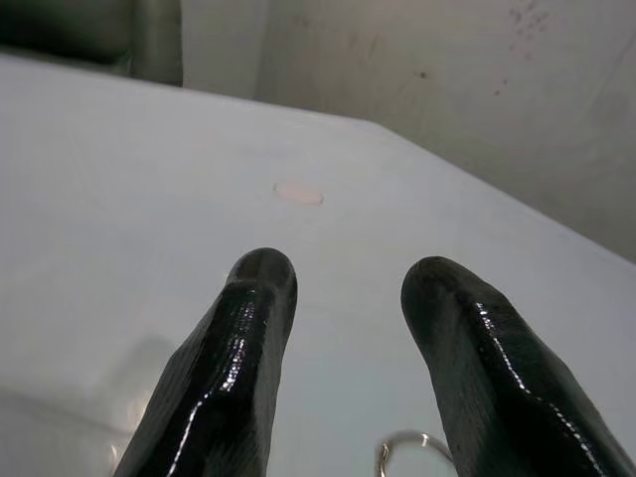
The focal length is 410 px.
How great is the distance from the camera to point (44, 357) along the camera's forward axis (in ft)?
0.57

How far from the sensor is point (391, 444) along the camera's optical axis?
0.587ft

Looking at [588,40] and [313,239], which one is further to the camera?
[588,40]

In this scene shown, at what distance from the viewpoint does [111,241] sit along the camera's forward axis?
259 mm

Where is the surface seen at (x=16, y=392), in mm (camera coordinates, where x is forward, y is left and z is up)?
(157, 120, -61)

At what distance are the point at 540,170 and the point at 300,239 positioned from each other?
0.70 metres

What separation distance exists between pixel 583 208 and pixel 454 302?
898 mm

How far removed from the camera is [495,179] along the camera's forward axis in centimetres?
86.0

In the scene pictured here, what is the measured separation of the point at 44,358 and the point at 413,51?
101.5 centimetres

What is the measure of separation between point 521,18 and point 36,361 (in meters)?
0.97

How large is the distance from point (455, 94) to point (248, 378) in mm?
954

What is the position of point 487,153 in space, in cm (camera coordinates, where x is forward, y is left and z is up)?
(86.3, -35.1, 17.6)

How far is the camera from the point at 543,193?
0.84 meters

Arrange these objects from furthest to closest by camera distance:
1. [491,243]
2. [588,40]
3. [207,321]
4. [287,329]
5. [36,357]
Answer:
[588,40], [491,243], [36,357], [287,329], [207,321]

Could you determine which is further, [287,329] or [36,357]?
[36,357]

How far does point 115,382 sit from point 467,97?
89.4cm

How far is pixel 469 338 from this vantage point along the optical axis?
0.07 m

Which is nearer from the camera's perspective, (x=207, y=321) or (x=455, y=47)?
(x=207, y=321)

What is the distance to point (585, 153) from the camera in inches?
31.91

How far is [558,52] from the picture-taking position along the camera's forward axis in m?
0.81

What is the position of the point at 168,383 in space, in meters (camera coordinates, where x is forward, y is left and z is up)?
(0.061, 0.023, -0.022)

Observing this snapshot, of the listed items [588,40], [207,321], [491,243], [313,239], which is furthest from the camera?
[588,40]

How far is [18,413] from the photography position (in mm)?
151
